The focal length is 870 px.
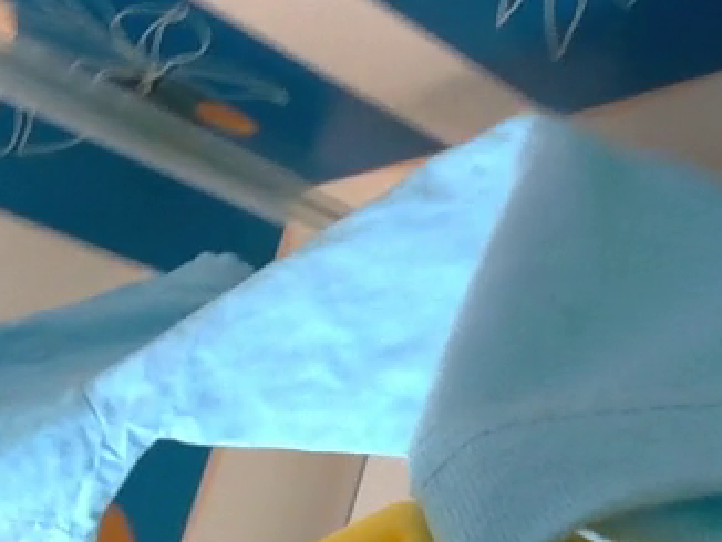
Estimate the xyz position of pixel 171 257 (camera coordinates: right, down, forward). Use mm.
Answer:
(-188, -14, 902)

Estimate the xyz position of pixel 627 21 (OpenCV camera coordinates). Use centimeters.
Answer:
(15.4, -14.5, 48.4)

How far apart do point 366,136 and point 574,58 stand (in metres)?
0.259

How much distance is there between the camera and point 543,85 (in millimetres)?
586

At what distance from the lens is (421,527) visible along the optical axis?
8.5 centimetres

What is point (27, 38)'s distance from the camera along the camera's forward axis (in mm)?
793

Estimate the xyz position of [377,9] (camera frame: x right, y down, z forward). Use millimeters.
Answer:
(11, -170, 561)

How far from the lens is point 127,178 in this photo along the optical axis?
88.2cm

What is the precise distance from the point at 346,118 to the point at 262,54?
0.101 m

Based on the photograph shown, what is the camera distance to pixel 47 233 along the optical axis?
84.2cm

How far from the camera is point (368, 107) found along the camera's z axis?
708 millimetres

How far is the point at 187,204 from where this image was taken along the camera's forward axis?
91.3 centimetres

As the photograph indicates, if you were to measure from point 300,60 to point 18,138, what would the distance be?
0.316 meters

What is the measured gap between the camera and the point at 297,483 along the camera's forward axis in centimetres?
95.6

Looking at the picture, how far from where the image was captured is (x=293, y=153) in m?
0.867
